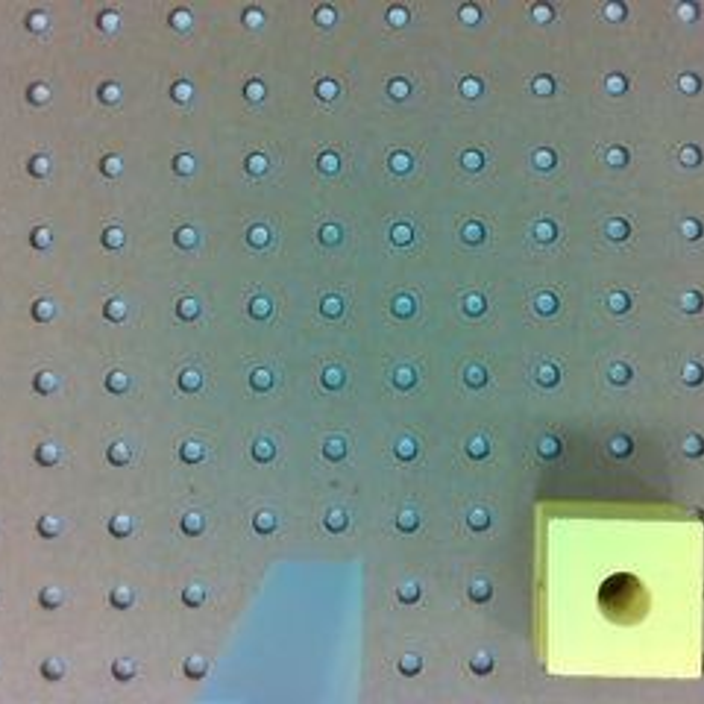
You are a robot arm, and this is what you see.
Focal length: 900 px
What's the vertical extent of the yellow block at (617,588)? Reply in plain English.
I'd say 3.7 centimetres.
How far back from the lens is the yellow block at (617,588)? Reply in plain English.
Approximately 36.9 centimetres.
